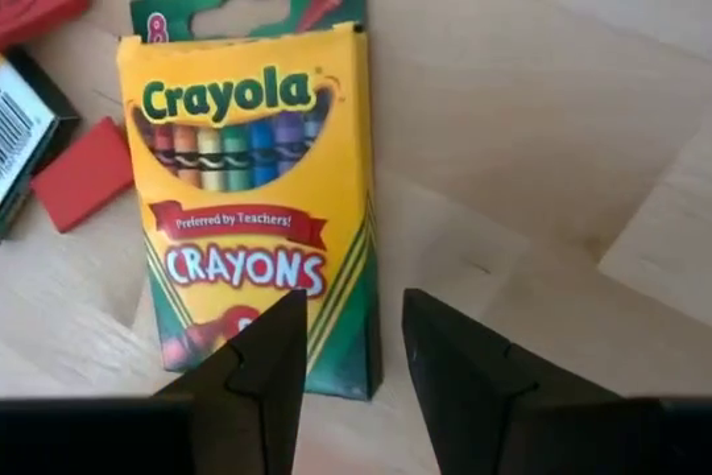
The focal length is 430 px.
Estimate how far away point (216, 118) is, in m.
0.108
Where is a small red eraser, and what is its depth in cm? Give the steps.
Position in the image: (89, 176)
Edges: (66, 150), (106, 203)
Span in the image = √((106 - 66)² + (203 - 150)²) = 66 px
Real span ≈ 2.1 cm
Distance = focal length × real span / span in the image = 430 × 2.1 / 66 = 13.7 cm
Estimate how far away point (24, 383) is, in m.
0.191
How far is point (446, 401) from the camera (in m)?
0.080
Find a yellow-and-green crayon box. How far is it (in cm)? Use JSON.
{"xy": [247, 107], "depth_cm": 10.5}
